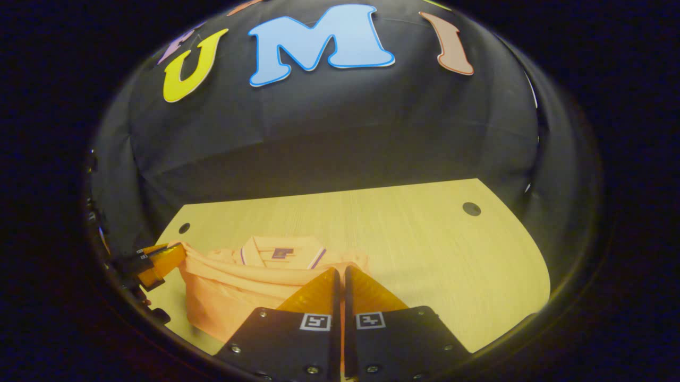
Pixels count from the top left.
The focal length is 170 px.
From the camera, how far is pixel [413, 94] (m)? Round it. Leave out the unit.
0.31

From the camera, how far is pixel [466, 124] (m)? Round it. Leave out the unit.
0.34

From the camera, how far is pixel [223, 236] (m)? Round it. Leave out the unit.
0.34

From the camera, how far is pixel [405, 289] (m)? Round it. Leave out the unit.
0.22

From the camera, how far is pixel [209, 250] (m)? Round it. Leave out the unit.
0.30

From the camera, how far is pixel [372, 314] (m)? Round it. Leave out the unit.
0.07

